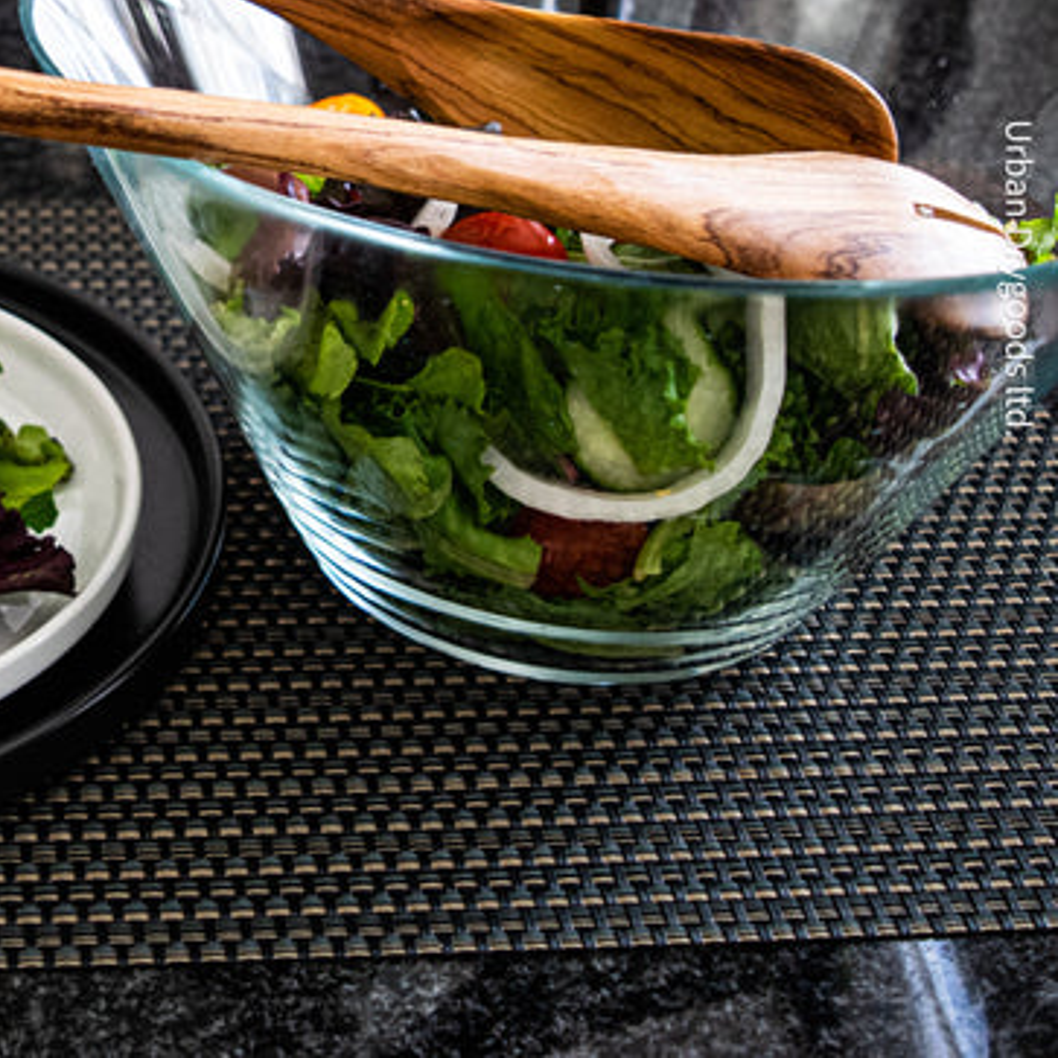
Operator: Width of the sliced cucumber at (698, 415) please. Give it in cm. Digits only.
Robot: 3.7
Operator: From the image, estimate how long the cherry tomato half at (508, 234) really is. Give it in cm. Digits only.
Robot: 2.8
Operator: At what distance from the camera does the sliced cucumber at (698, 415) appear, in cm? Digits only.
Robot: 59.3
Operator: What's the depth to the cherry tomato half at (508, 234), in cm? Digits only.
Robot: 65.1
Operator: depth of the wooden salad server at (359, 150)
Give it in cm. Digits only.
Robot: 58.0
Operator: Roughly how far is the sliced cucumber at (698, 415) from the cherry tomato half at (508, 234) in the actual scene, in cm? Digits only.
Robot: 7.8
